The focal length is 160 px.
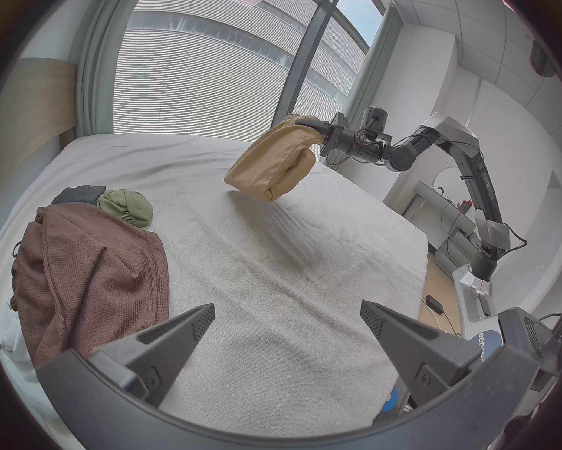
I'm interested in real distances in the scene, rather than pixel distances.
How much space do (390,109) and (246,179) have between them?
2.27 meters

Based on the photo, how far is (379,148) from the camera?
0.985ft

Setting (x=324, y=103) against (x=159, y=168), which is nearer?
(x=159, y=168)

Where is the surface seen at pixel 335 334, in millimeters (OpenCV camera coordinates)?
(87, 179, 214)

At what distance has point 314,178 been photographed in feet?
2.83

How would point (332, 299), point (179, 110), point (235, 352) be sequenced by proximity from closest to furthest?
point (235, 352) < point (332, 299) < point (179, 110)

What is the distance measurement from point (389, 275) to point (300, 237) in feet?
0.94

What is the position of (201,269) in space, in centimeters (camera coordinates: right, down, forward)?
(-13.2, 7.4, 23.7)

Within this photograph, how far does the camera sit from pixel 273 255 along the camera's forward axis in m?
0.32

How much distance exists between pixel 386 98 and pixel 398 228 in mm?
1922

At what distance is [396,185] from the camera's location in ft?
5.74

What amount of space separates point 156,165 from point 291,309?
0.59 meters

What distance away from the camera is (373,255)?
1.437ft

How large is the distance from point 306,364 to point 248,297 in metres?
0.13

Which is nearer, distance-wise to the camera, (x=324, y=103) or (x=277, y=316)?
(x=277, y=316)

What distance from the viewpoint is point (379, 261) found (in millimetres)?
423

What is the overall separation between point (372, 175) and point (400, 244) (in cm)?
159.9

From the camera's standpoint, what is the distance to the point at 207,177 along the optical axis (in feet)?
1.55

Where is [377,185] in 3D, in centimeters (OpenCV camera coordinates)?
(126.1, -52.5, 181.3)

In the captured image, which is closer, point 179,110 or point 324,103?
point 179,110

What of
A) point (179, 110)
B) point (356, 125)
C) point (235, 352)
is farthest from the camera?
point (356, 125)

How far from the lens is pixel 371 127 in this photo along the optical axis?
29.0cm

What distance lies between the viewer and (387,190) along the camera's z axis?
1.75m
